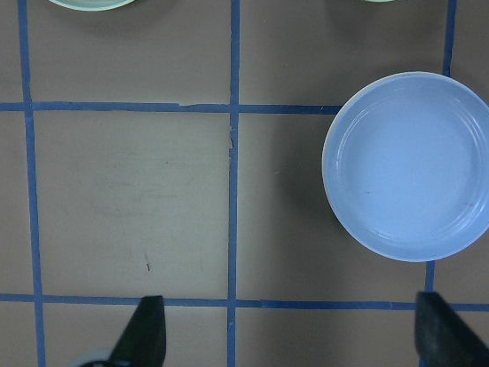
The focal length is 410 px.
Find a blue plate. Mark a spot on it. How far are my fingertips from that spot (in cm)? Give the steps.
Where the fingertips would meet: pixel (287, 303), depth: about 16.0 cm
Blue plate: pixel (415, 155), depth: about 47.9 cm
Forward = object depth - fingertip depth = 47.9 - 16.0 = 31.9 cm
Right of the fingertips: about 17.4 cm
Down from the fingertips: about -5.7 cm
Straight-line distance = sqrt(forward^2 + right^2 + down^2) = sqrt(31.9^2 + 17.4^2 + (-5.7)^2) = 36.8 cm
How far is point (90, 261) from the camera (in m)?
0.507
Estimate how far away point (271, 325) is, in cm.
51.3
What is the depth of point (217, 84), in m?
0.477
